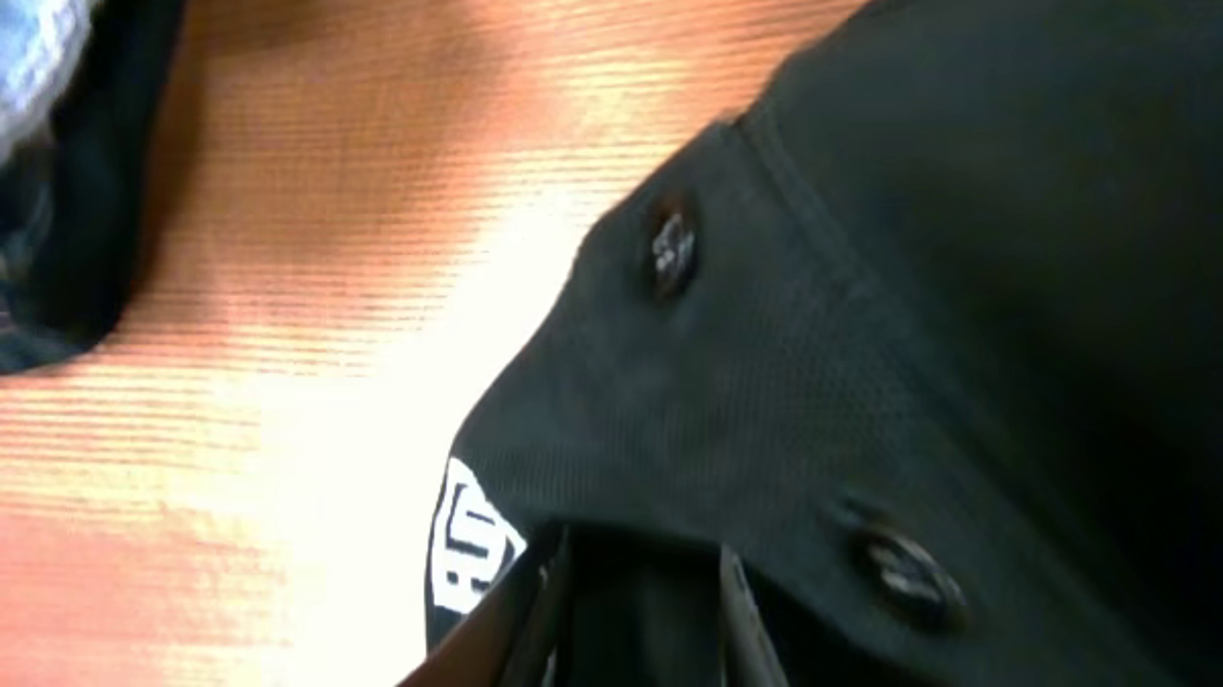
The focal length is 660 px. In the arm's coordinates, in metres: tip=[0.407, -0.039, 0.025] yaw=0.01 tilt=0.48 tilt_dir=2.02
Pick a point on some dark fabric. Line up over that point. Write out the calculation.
Dark fabric: pixel (66, 298)
Going straight down, the gripper lands at: (662, 531)
Error right in the image ≈ -0.127 m
Error up in the image ≈ 0.036 m
Image right, in the arm's axes = (cos(yaw), sin(yaw)) = (cos(0.01), sin(0.01)) = (1.000, 0.010)
Image up, in the arm's axes = (-sin(yaw), cos(yaw)) = (-0.010, 1.000)
Move = error right × image right + error up × image up = -0.127 × (1.000, 0.010) + 0.036 × (-0.010, 1.000) = (-0.127, 0.035) m
Goal = tip + move = (0.407, -0.039) + (-0.127, 0.035) = (0.280, -0.004) m
Length of the move = √((-0.127)² + 0.035²) = 0.132 m
Lined up to begin with (within 0.02 m)? 0.132 ≥ 0.02, so no
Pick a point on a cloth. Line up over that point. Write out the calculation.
Cloth: pixel (926, 319)
Going straight down, the gripper lands at: (662, 531)
Error right in the image ≈ 0.041 m
Error up in the image ≈ 0.034 m
Image right, in the arm's axes = (cos(yaw), sin(yaw)) = (cos(0.01), sin(0.01)) = (1.000, 0.010)
Image up, in the arm's axes = (-sin(yaw), cos(yaw)) = (-0.010, 1.000)
Move = error right × image right + error up × image up = 0.041 × (1.000, 0.010) + 0.034 × (-0.010, 1.000) = (0.041, 0.034) m
Goal = tip + move = (0.407, -0.039) + (0.041, 0.034) = (0.448, -0.005) m
Length of the move = √(0.041² + 0.034²) = 0.053 m
Lined up to begin with (within 0.02 m)? 0.053 ≥ 0.02, so no
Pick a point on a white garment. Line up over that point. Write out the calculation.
White garment: pixel (47, 47)
Going straight down, the gripper lands at: (662, 531)
Error right in the image ≈ -0.087 m
Error up in the image ≈ 0.073 m
Image right, in the arm's axes = (cos(yaw), sin(yaw)) = (cos(0.01), sin(0.01)) = (1.000, 0.010)
Image up, in the arm's axes = (-sin(yaw), cos(yaw)) = (-0.010, 1.000)
Move = error right × image right + error up × image up = -0.087 × (1.000, 0.010) + 0.073 × (-0.010, 1.000) = (-0.088, 0.072) m
Goal = tip + move = (0.407, -0.039) + (-0.088, 0.072) = (0.319, 0.033) m
Length of the move = √((-0.088)² + 0.072²) = 0.114 m
Lined up to begin with (within 0.02 m)? 0.114 ≥ 0.02, so no
